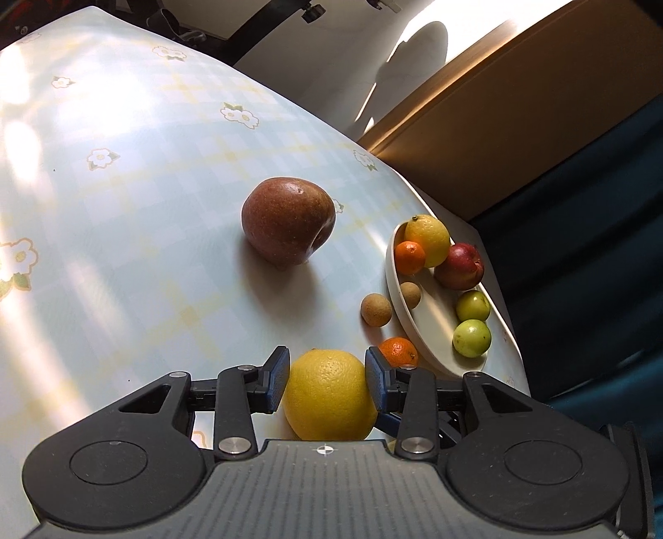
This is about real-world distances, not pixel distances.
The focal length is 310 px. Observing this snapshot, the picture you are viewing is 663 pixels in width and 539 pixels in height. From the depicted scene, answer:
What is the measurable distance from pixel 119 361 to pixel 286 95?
101.5 centimetres

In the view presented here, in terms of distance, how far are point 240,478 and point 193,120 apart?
28.0 centimetres

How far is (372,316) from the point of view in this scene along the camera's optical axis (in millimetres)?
251

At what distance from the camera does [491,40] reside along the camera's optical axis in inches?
12.43

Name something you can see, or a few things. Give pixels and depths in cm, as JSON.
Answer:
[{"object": "big brown-red apple", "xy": [288, 220], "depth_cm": 18.6}]

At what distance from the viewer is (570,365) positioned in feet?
1.59

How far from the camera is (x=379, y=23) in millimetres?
635

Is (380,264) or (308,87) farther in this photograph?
(308,87)

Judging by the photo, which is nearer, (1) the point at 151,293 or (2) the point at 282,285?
(1) the point at 151,293

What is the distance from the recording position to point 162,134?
203 millimetres

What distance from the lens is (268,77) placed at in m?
0.83

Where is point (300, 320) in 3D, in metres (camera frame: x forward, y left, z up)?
(0.219, 0.021, -0.028)

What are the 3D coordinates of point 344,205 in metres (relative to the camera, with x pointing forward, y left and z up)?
(0.324, -0.016, 0.082)

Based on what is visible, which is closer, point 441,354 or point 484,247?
point 441,354

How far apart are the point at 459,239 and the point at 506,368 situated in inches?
9.86

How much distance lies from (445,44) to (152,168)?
0.54m

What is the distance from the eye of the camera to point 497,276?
652 millimetres

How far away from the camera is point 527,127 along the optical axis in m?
0.42
